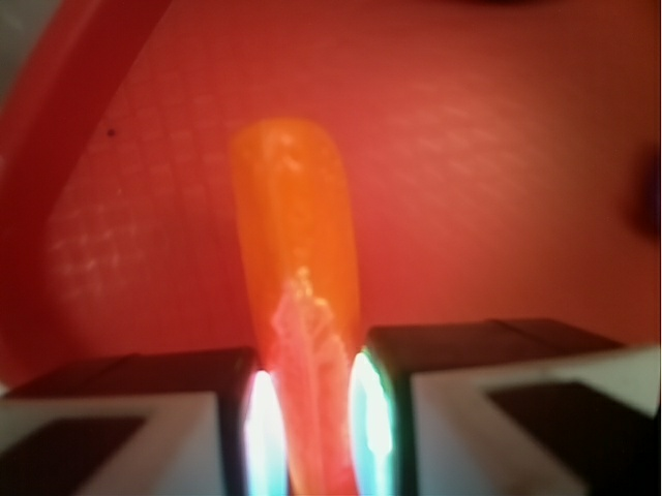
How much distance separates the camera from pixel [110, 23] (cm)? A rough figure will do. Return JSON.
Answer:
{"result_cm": 8}
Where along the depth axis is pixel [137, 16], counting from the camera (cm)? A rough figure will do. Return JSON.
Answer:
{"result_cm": 8}
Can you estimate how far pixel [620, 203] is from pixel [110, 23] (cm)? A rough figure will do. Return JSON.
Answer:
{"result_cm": 16}
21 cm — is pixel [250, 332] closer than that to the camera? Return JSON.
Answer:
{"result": true}
